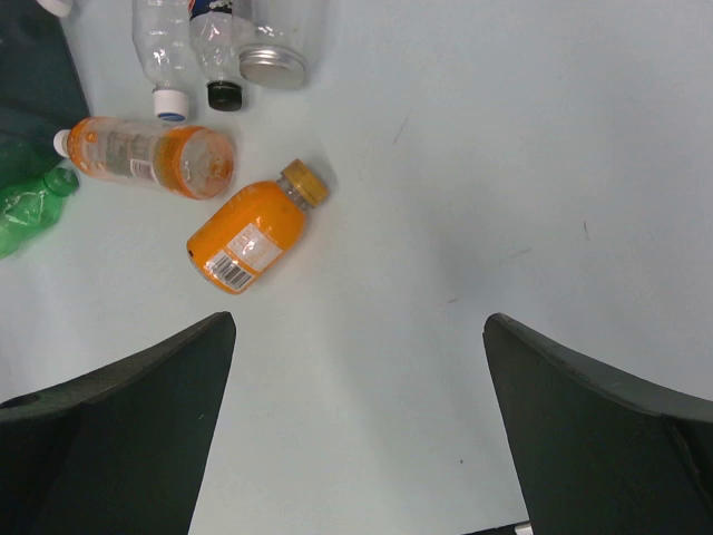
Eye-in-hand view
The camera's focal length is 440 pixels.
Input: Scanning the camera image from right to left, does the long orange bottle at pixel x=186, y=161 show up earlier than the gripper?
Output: No
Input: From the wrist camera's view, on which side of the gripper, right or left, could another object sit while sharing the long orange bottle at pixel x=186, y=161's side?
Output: Left
